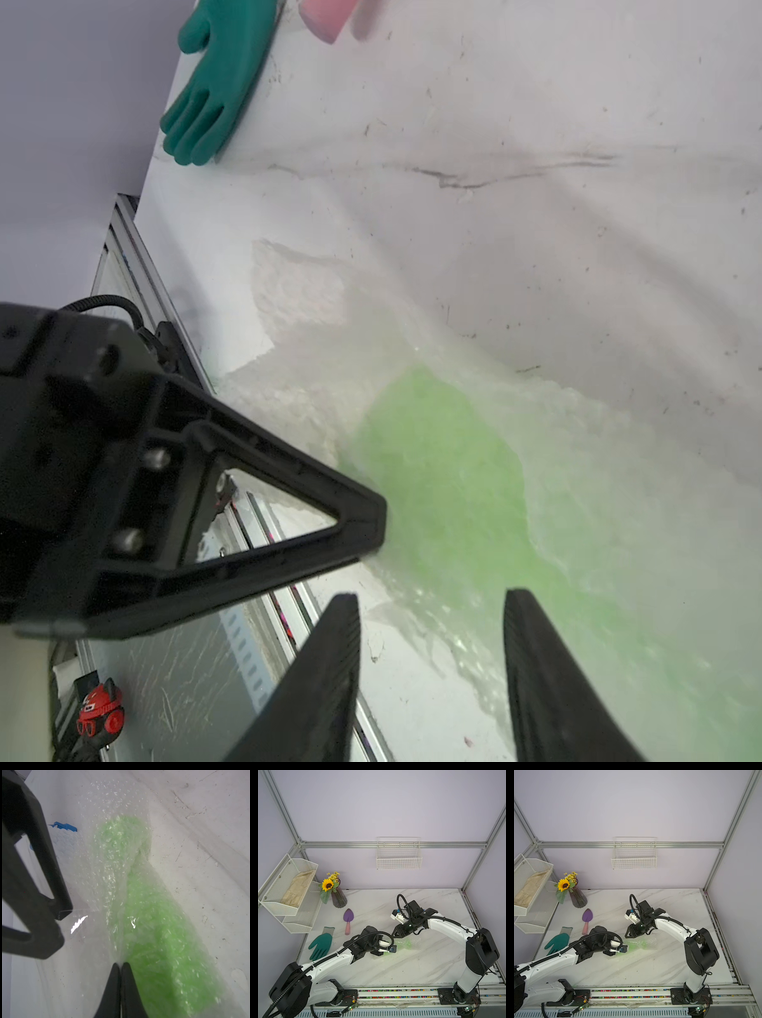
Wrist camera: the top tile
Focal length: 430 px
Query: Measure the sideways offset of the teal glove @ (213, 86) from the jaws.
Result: 18.3 cm left, roughly.
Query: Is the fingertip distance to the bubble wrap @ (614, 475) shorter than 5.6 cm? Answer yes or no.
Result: no
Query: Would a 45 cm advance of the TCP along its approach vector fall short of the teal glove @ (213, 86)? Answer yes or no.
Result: no
